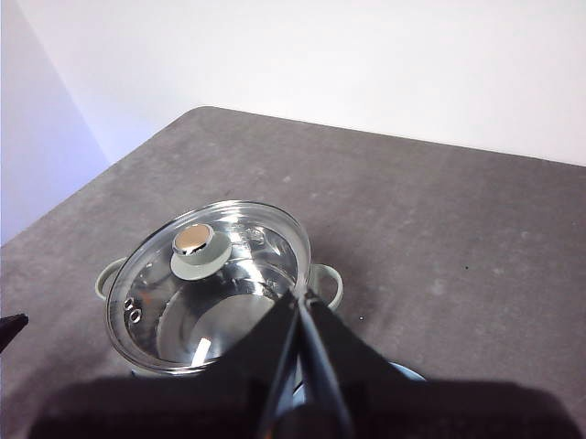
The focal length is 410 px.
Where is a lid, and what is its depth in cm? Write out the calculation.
Location: (218, 253)
Edge pixels: (117, 348), (289, 214)
Size in the image = sqrt((289 - 117)^2 + (348 - 214)^2) = 218 px
True size ≈ 23.7 cm
Depth = focal length * true size / size in the image = 410 * 23.7 / 218 = 44.6 cm
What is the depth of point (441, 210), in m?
0.67
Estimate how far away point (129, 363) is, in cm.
41.0
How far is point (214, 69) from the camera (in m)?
1.01
